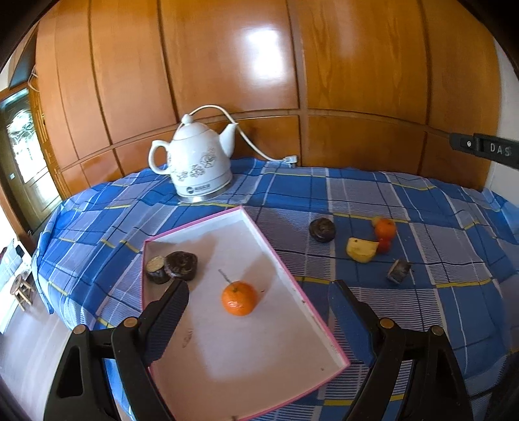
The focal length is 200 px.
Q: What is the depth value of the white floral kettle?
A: 0.398 metres
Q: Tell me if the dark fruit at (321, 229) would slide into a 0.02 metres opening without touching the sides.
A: no
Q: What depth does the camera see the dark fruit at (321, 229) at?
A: 0.301 metres
